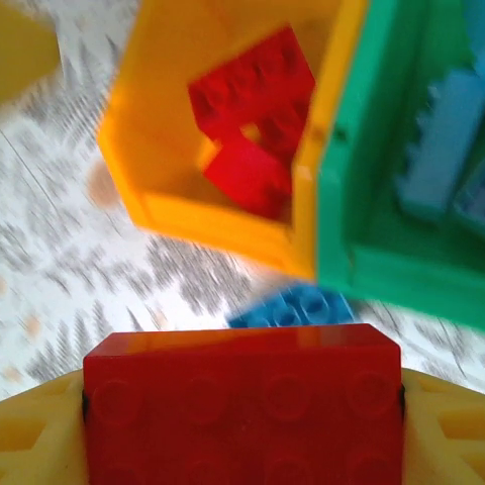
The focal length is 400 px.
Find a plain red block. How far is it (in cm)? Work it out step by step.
Position in the image: (250, 406)
Edge pixels: (88, 404), (399, 404)
Apparent span = 399 − 88 = 311 px
Real span ≈ 5.8 cm
Distance from the camera = focal length × real span / apparent span = 400 × 5.8 / 311 = 7.5 cm
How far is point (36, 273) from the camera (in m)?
0.323
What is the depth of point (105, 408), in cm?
7.3
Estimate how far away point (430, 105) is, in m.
0.181
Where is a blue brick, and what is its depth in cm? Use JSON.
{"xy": [301, 303], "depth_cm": 20.2}
